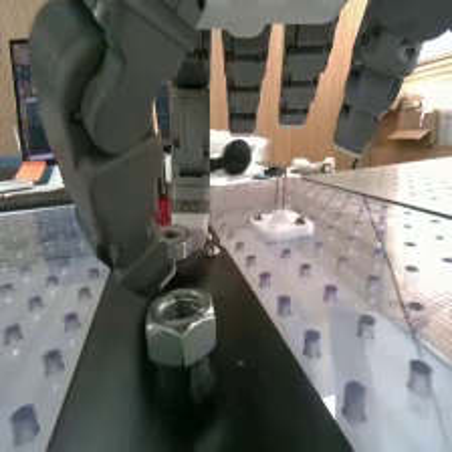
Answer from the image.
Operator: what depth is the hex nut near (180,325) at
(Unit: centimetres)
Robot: It's roughly 7.2 centimetres from the lens.
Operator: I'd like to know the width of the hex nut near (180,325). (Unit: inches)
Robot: 0.7 inches
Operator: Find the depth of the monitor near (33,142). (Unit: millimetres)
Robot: The depth is 942 millimetres.
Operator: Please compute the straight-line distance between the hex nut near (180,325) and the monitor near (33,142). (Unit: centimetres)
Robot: Roughly 111.7 centimetres in a straight line.
